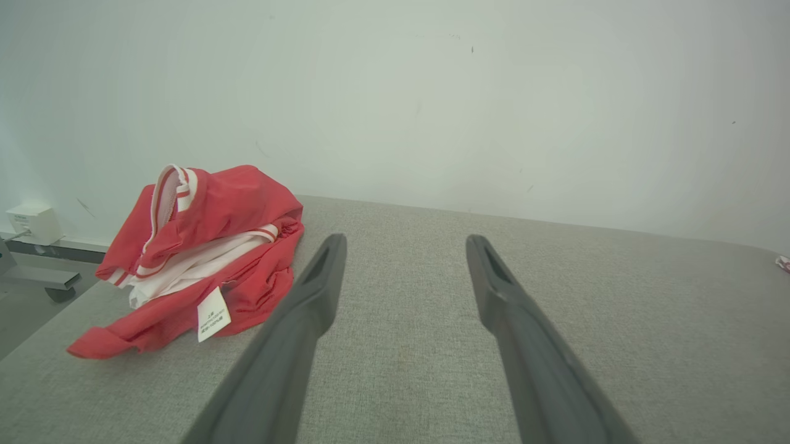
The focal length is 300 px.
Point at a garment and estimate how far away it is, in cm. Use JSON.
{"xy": [193, 245], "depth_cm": 23.3}
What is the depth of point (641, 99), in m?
0.558
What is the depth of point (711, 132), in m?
0.577
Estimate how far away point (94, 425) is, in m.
0.176
